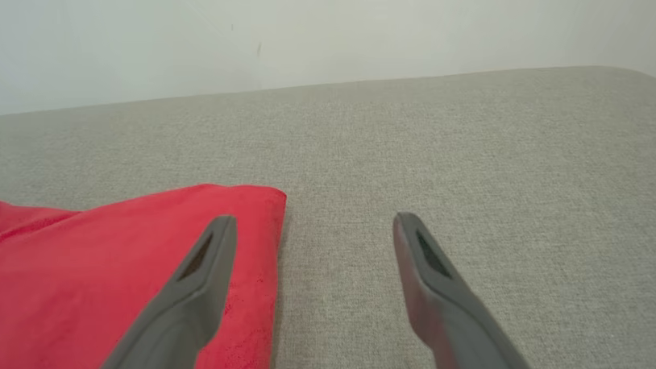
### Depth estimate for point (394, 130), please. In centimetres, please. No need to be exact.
34

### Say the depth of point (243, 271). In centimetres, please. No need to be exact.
20

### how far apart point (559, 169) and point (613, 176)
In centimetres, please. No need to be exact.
4

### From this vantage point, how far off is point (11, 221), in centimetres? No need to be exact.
25

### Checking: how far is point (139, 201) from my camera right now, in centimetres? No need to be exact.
25

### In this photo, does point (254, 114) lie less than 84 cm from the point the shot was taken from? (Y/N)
Y

